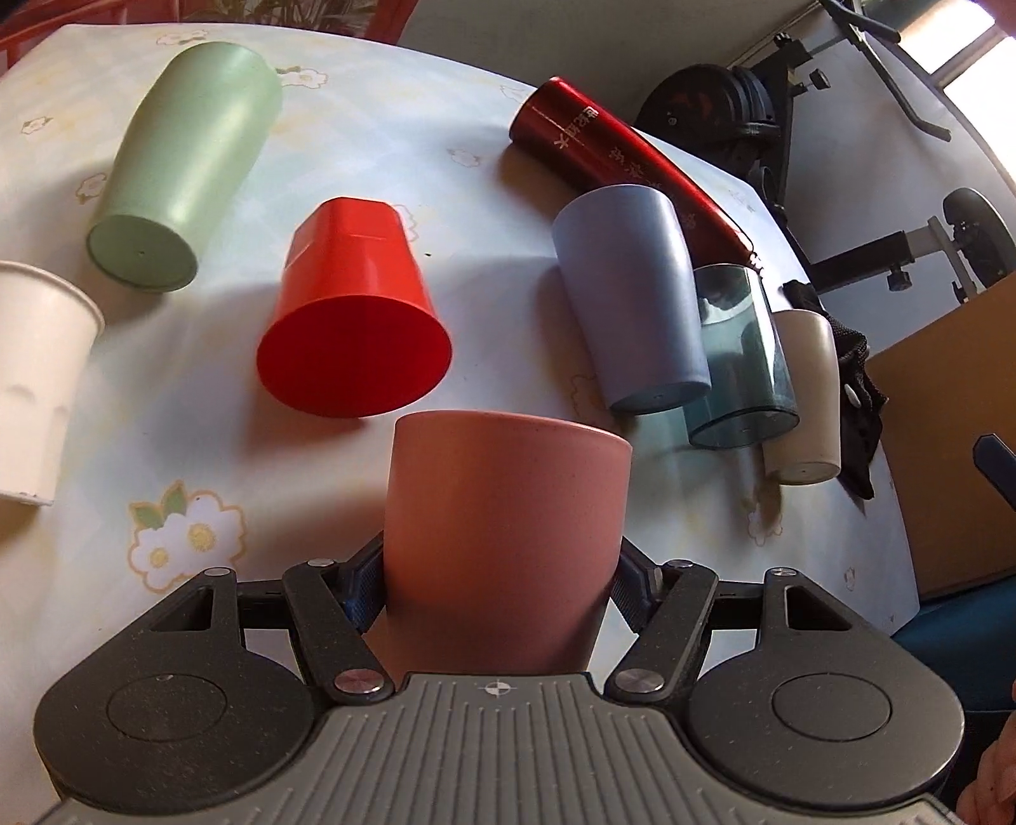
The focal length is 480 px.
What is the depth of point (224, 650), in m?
0.061
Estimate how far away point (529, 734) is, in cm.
5.1
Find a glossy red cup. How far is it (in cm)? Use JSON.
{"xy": [353, 318], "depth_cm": 12.8}
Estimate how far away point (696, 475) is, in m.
0.244
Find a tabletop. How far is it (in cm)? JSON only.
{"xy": [394, 115], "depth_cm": 25.5}
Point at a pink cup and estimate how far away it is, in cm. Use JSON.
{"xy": [505, 540], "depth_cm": 9.5}
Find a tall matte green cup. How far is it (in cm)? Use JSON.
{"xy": [185, 165], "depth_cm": 12.4}
